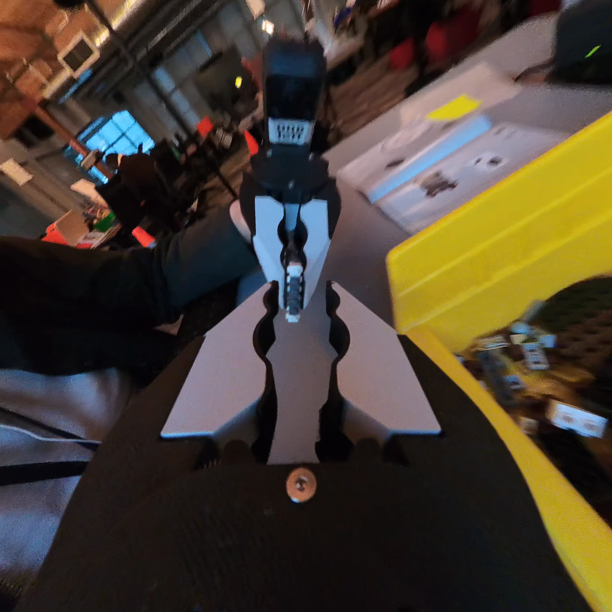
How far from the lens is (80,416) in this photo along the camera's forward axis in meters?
0.292

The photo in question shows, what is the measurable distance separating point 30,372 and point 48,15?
7.534m

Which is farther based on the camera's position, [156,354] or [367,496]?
[156,354]

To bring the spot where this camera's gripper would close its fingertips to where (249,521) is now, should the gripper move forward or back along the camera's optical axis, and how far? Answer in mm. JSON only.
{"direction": "back", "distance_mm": 108}

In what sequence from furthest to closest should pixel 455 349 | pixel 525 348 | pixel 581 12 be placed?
pixel 581 12 → pixel 455 349 → pixel 525 348

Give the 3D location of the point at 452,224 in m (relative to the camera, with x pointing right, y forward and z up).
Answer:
(0.073, 0.128, 0.040)

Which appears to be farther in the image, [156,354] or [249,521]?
[156,354]

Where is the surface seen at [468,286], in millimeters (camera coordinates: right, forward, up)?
(95, 150, 11)

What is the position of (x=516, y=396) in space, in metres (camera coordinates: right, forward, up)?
(0.121, 0.147, -0.052)

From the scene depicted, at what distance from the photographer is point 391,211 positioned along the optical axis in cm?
32.8

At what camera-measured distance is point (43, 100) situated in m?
4.736

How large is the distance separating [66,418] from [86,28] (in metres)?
7.404

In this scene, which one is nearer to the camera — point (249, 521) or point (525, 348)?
point (249, 521)

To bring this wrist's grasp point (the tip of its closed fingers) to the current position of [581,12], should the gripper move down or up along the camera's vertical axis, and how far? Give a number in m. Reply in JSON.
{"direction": "up", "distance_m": 0.327}

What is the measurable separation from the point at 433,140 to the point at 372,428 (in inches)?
17.60

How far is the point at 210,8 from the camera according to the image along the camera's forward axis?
181.24 inches

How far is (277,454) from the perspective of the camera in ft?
0.674

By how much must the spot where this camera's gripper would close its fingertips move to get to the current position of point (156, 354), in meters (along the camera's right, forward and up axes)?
(-0.229, 0.242, -0.088)

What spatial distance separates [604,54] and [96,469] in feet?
1.923

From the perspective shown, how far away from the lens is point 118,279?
0.374 m

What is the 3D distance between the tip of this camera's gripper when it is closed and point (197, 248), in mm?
267

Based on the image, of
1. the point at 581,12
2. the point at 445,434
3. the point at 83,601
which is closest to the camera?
the point at 83,601

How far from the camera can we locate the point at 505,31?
2137 mm

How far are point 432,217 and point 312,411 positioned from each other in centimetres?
24.1

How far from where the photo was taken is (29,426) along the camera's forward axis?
9.97 inches

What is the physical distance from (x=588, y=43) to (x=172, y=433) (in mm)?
570

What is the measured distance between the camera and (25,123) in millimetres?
4783
